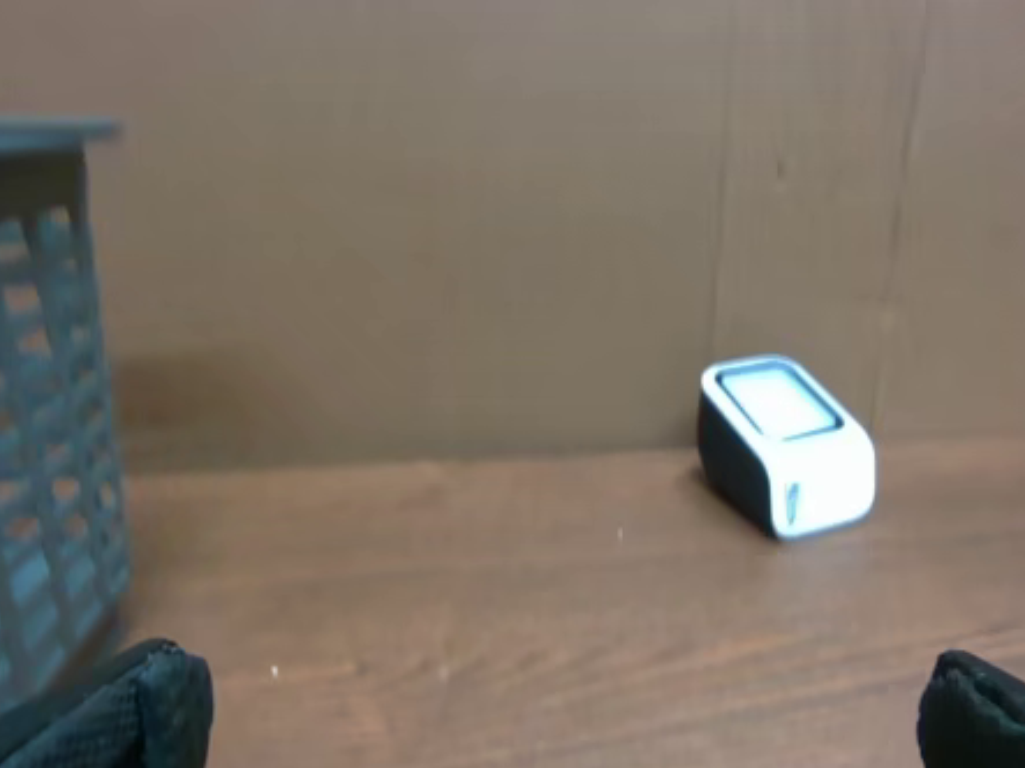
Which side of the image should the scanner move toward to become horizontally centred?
left
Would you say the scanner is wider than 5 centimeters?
yep
